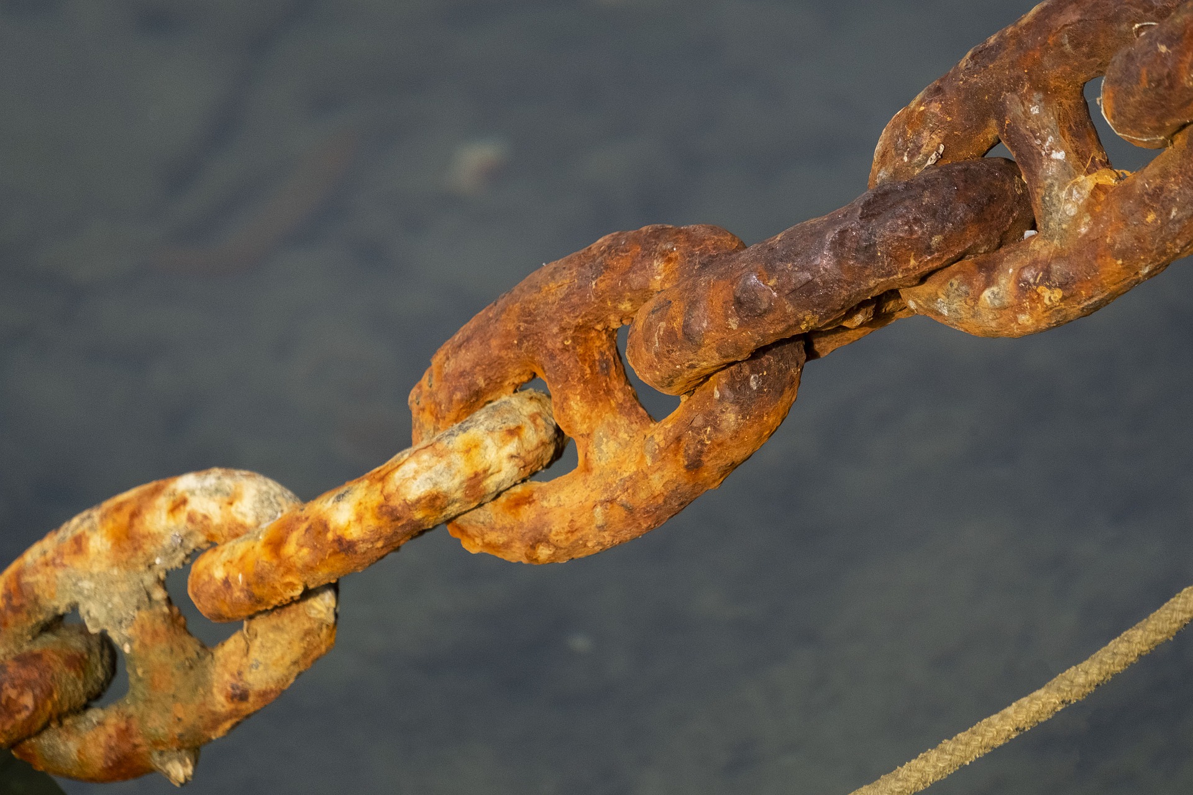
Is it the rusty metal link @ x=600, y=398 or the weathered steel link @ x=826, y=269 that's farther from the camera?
The rusty metal link

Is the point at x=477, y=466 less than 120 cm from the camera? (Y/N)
Y

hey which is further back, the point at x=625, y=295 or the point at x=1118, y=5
The point at x=625, y=295

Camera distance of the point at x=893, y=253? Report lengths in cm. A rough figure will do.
Around 66 cm

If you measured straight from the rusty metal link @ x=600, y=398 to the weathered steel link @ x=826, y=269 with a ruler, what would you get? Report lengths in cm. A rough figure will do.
Around 16 cm

